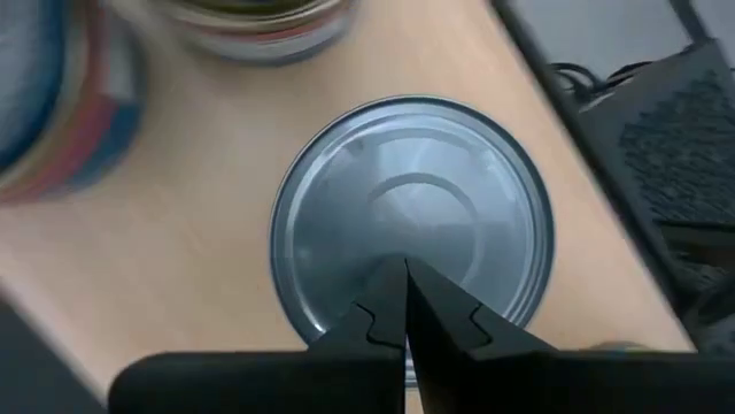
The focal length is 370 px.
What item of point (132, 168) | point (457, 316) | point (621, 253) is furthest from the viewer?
point (621, 253)

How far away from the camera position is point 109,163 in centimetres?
11.0

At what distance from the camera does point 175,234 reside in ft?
0.38

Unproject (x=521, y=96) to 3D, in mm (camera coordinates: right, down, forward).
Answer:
(51, -39, 129)

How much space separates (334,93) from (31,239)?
9.9cm

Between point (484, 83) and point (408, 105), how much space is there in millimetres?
32

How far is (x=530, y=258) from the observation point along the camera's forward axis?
0.12 m

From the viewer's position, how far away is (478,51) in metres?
0.12

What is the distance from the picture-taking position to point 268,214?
119 millimetres

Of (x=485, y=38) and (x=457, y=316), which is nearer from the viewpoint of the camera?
(x=457, y=316)

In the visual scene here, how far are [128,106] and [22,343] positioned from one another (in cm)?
7.9

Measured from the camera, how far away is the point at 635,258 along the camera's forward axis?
144mm

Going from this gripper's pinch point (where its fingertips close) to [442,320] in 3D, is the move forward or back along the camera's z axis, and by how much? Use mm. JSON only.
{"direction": "back", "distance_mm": 40}

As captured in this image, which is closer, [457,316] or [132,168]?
[457,316]

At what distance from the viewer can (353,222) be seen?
0.377 ft

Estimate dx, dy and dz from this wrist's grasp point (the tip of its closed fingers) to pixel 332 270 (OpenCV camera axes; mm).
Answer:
(-23, 0, 6)

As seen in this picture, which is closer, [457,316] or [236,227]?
[457,316]

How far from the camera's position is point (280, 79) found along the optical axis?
4.54 inches

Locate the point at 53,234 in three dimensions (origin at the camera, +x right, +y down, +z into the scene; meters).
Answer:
(-0.094, 0.007, 0.109)

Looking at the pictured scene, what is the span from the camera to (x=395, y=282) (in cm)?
8.9

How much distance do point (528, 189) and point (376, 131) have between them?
5.2cm

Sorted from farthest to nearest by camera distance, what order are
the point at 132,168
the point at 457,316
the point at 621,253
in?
the point at 621,253, the point at 132,168, the point at 457,316

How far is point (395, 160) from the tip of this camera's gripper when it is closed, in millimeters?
34

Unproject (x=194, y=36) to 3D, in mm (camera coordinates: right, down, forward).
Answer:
(-52, -51, 109)

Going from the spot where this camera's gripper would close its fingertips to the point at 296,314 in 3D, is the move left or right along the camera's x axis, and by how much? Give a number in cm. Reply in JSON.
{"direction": "left", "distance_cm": 3.4}

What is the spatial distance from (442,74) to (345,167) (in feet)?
0.15

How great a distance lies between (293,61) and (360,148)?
34 millimetres
